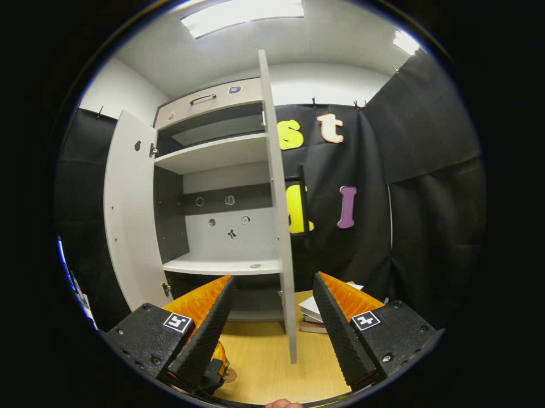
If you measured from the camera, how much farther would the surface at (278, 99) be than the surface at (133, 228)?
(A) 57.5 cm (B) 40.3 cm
A
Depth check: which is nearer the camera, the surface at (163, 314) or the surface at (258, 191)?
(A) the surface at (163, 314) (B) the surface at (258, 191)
A
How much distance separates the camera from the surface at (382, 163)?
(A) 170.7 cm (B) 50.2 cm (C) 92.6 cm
C
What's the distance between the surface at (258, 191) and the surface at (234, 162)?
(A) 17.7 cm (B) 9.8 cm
A
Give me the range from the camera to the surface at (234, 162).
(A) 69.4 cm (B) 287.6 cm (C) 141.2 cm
A
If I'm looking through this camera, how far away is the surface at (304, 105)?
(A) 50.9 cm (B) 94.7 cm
B
